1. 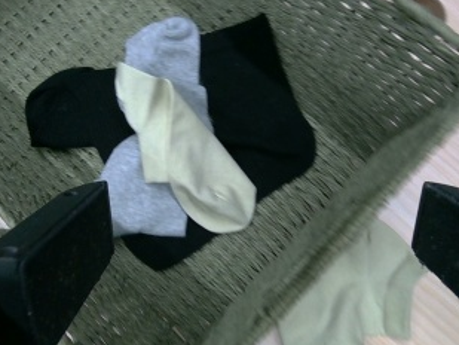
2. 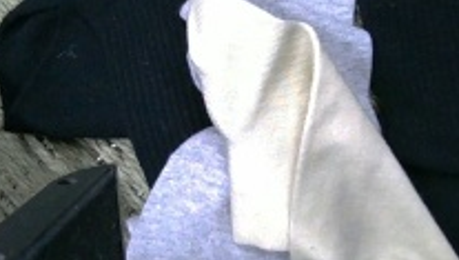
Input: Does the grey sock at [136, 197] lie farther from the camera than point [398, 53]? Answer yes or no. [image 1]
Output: Yes
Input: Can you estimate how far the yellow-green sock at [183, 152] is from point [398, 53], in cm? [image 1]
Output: 15.9
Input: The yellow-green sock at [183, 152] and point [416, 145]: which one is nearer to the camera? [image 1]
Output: point [416, 145]
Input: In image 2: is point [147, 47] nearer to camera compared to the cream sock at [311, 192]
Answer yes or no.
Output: No
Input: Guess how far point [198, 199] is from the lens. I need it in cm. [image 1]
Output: 25.0
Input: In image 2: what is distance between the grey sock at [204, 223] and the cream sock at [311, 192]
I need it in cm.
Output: 4.3
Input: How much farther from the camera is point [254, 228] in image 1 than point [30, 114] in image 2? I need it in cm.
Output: 5.9
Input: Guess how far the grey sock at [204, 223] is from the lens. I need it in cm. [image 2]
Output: 17.7
